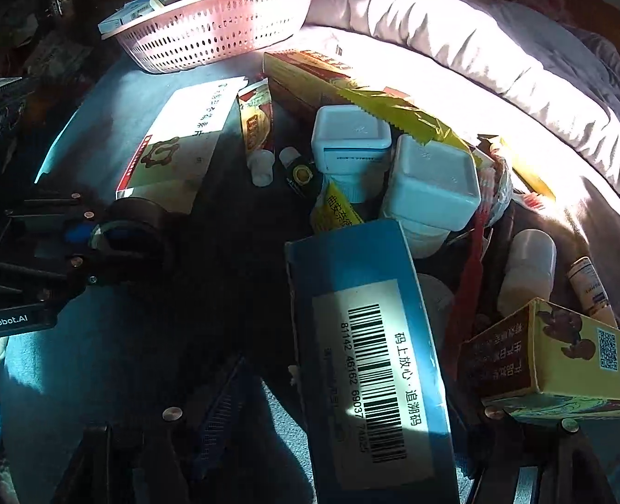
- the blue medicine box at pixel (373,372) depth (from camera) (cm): 7.6
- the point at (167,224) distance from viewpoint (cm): 16.6
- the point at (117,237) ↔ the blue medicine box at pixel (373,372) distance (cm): 16.0
